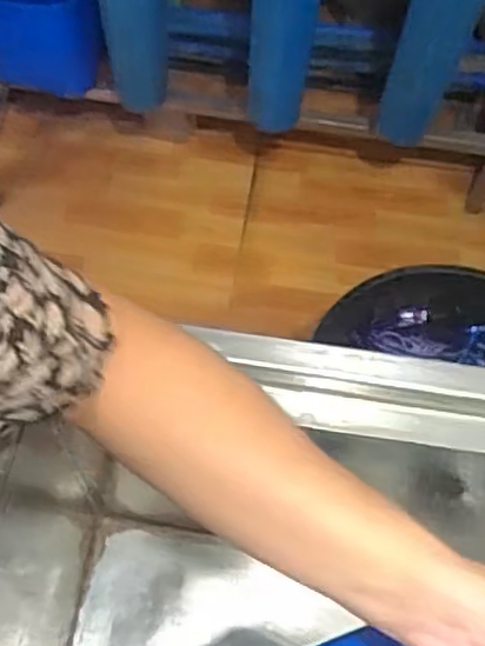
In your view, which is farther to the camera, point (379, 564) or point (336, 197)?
point (336, 197)

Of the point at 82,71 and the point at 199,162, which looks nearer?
the point at 82,71

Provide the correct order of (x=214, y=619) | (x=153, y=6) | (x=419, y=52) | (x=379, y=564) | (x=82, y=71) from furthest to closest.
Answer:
1. (x=82, y=71)
2. (x=153, y=6)
3. (x=419, y=52)
4. (x=214, y=619)
5. (x=379, y=564)

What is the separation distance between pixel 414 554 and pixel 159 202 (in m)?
1.456

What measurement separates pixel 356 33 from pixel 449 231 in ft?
1.565

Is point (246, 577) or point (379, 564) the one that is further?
point (246, 577)

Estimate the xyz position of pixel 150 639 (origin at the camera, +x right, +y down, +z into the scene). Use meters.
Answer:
(-0.102, 0.351, 0.819)

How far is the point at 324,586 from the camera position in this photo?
1.223ft

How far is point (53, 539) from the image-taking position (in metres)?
0.874

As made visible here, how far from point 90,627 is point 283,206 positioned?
3.887 feet

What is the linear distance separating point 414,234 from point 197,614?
43.98 inches

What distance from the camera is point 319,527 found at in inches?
14.58

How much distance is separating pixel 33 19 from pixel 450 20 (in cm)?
79.0

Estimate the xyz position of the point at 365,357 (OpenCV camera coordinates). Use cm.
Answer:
(8.5, 2.4, 52.0)

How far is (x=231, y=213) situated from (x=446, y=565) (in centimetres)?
143.2

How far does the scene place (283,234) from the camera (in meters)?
1.746

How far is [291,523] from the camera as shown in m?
0.372

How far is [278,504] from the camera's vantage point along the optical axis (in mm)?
373

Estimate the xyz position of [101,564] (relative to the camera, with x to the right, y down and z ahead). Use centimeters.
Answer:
(-16.3, 28.0, 85.6)

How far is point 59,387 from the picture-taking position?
348mm

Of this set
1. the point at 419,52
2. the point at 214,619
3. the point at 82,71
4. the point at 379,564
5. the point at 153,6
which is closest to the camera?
the point at 379,564

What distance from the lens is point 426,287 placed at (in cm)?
106.4

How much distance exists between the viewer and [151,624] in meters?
0.827
